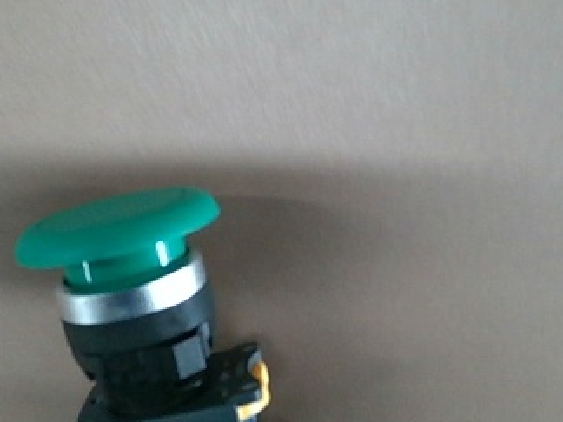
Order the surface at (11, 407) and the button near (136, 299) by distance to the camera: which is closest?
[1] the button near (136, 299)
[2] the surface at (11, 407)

[1]

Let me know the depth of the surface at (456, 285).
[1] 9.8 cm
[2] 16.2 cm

[2]

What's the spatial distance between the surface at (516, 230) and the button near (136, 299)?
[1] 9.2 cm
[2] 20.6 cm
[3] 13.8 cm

[1]

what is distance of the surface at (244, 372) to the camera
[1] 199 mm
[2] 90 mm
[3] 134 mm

[3]

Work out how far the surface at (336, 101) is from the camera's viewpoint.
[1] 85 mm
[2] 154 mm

[2]

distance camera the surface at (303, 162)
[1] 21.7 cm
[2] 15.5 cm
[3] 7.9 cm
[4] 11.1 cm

[2]

